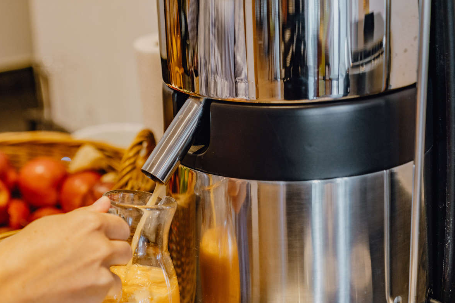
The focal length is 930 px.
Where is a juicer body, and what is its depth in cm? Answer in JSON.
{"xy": [299, 278], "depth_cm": 76.9}
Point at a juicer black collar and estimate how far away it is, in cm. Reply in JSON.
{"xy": [302, 137], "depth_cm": 73.3}
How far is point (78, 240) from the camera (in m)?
0.715
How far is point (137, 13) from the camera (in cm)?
149.3
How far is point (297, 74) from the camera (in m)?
0.720
